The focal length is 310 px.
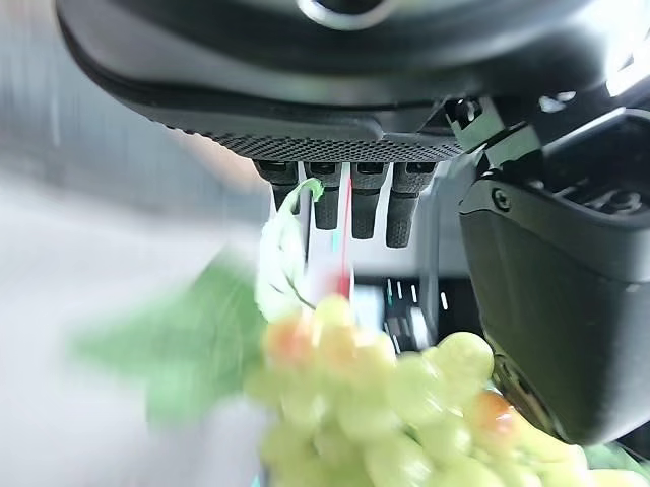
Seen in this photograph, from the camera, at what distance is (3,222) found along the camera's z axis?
0.473 feet

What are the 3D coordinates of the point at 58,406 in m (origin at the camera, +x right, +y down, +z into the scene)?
(-0.137, 0.074, 0.148)

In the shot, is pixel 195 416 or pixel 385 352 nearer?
pixel 385 352

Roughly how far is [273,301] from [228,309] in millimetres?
47

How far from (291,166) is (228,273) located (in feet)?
0.303

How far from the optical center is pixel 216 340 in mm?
165

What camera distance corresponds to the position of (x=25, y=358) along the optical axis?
14.1 centimetres

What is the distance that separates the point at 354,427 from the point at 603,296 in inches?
3.00

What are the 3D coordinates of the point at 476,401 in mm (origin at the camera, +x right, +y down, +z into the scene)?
(42, 46, 98)

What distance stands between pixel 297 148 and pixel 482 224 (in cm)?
5.1

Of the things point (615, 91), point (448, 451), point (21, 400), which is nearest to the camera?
point (615, 91)

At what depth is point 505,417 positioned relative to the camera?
0.094 metres

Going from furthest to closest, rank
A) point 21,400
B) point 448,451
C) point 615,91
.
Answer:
1. point 21,400
2. point 448,451
3. point 615,91

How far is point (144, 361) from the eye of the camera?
15.4 cm

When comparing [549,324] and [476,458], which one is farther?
[476,458]

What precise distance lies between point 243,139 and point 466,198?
5.7 cm

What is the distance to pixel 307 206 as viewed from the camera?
146 millimetres

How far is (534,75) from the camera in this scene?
4.7 cm

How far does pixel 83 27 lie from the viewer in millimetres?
43

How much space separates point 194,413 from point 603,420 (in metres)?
0.170

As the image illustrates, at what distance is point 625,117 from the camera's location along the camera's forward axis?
5.1 centimetres

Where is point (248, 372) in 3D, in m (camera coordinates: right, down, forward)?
(-0.046, 0.058, 0.152)

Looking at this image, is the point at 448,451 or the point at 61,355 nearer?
the point at 448,451
